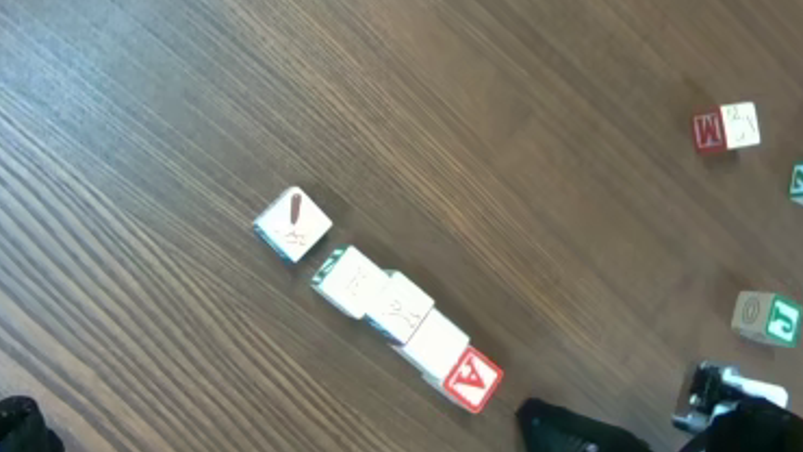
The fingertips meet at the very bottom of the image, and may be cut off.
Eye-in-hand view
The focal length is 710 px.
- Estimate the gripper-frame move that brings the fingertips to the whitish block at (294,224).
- 0.054 metres left, 0.116 metres down, 0.263 metres forward.
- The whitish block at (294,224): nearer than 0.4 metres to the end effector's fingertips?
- Yes.
